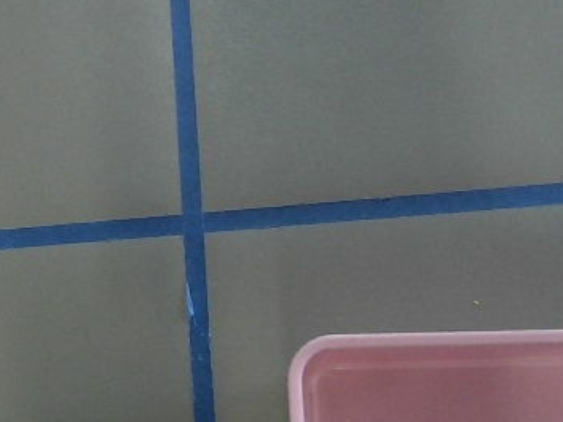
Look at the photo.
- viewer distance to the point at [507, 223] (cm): 36
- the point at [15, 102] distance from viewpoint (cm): 37
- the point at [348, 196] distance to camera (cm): 36
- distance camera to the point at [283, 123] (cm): 37
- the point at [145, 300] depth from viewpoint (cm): 35
